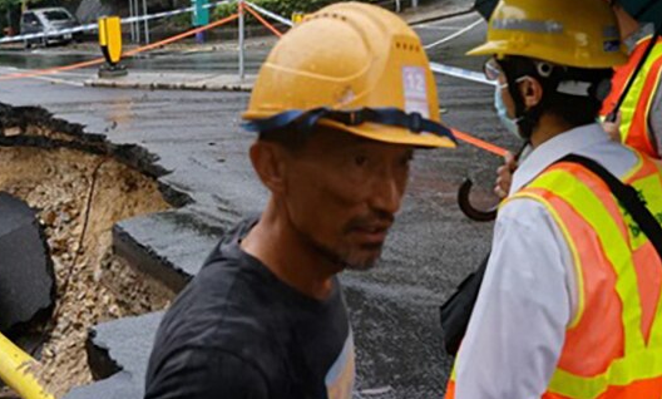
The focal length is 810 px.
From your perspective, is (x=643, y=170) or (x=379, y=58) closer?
(x=379, y=58)

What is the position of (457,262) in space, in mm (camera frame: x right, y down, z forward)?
(803, 404, 5288)

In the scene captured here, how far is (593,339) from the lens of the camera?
70.4 inches

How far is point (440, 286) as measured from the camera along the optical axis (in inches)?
193

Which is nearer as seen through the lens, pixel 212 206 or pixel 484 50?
pixel 484 50

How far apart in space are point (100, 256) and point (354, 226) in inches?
302

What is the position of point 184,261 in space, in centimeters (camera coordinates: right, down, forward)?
(-94, 40, 513)

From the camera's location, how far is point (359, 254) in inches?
50.8

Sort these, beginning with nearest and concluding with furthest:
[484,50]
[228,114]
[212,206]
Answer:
[484,50], [212,206], [228,114]

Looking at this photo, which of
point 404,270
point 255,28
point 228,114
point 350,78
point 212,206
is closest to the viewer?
point 350,78

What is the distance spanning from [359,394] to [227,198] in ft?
10.5

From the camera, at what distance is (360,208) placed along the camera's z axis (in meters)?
1.27

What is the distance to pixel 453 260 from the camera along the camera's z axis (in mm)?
5333

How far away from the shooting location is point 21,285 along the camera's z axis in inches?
347

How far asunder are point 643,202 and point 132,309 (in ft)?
14.5

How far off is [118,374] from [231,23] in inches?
1029

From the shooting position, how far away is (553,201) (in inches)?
69.7

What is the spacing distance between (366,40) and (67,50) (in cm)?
2909

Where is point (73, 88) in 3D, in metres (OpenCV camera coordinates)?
(-4.49, -1.93, 13.68)

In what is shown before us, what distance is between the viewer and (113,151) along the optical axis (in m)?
8.71

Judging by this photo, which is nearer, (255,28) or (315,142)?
(315,142)

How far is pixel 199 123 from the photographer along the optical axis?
392 inches

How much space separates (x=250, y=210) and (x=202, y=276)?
5007mm
